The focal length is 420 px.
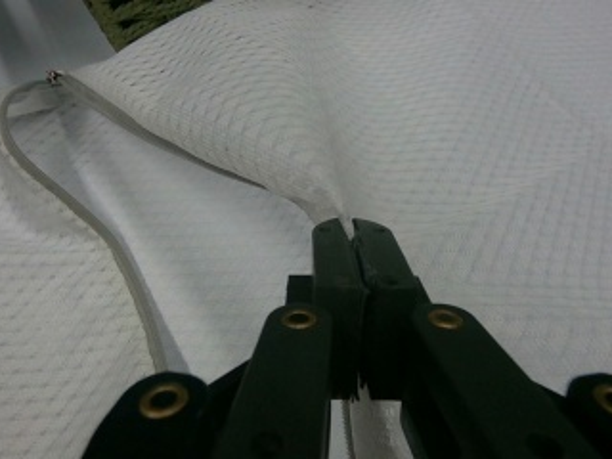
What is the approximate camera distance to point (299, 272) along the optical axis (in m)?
0.174

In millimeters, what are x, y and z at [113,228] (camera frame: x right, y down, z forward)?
(-86, 0, 187)

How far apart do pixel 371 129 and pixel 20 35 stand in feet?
0.729

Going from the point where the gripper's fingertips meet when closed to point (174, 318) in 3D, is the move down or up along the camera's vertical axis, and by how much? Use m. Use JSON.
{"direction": "down", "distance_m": 0.029}

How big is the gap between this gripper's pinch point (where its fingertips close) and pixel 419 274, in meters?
0.071

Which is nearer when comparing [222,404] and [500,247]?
[222,404]

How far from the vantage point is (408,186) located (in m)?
0.193

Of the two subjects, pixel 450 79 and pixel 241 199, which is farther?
pixel 450 79

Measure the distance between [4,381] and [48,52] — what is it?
0.188 metres

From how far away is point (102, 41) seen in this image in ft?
0.818

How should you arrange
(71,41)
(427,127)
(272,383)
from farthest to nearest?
(71,41), (427,127), (272,383)

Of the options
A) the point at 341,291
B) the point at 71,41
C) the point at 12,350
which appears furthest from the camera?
the point at 71,41

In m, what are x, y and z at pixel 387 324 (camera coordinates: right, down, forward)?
(0.016, 0.018, 0.079)

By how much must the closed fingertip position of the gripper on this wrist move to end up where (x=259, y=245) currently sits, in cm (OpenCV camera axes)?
(-3.1, 0.1, 6.8)

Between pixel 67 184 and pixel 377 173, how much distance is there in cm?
14.7

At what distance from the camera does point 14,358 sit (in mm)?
161

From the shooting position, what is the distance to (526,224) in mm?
181

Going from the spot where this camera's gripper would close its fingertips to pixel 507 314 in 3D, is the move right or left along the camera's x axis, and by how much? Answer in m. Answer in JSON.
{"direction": "right", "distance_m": 0.069}

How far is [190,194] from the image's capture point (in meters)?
0.194

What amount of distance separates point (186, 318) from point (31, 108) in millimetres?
150

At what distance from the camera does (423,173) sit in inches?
7.71

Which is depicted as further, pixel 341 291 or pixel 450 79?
pixel 450 79

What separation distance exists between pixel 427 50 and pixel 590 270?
0.474ft

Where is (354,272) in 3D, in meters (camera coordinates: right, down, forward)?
(0.010, 0.009, 0.085)

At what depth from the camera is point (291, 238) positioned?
0.182m

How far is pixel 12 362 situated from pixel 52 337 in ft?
0.051

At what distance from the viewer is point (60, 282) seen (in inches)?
6.95
